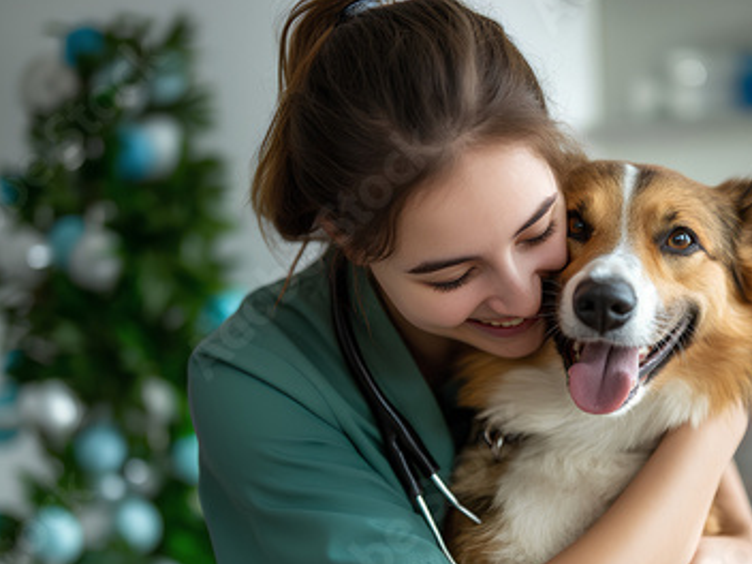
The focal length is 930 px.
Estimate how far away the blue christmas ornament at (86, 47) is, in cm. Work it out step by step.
Opposite edges: (75, 27), (75, 65)
Real size ≈ 9.9 cm
Apparent size = 65 − 27 = 38 px
Distance from the camera = focal length × real size / apparent size = 930 × 9.9 / 38 = 242.3 cm
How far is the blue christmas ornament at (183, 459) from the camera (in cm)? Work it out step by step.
Opposite edges: (190, 433), (192, 484)
Real size ≈ 13.5 cm
Apparent size = √((192 − 190)² + (484 − 433)²) = 51 px
Distance from the camera = focal length × real size / apparent size = 930 × 13.5 / 51 = 246.2 cm
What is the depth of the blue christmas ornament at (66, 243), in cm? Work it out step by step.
Opposite edges: (76, 215), (55, 262)
Real size ≈ 13.2 cm
Apparent size = √((76 − 55)² + (262 − 215)²) = 51 px
Distance from the camera = focal length × real size / apparent size = 930 × 13.2 / 51 = 240.7 cm
